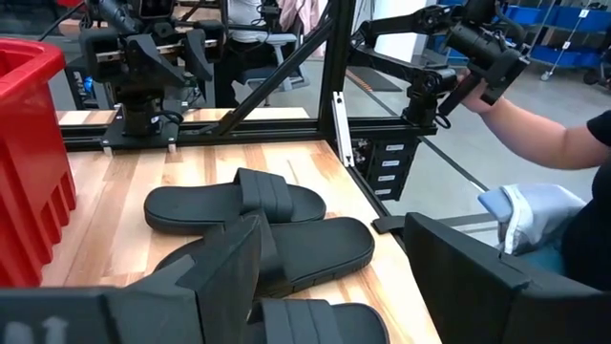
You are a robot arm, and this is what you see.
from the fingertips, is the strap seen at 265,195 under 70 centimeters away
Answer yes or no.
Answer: Yes.
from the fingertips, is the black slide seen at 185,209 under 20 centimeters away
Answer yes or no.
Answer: No.
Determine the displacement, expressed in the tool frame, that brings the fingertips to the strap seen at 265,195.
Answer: Left 6.6 centimeters; down 10.7 centimeters; forward 27.2 centimeters.
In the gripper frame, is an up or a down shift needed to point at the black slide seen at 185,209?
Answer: Down.
